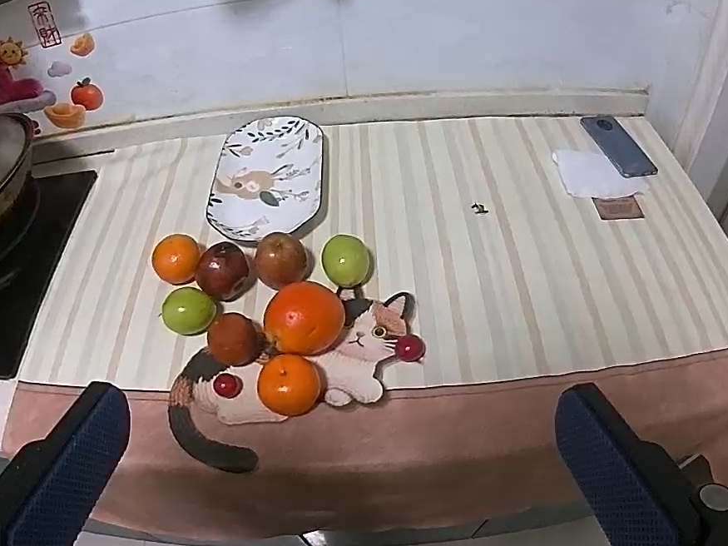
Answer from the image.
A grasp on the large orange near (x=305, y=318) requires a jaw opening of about 8.1 centimetres.
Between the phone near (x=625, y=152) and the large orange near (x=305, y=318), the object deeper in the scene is the phone.
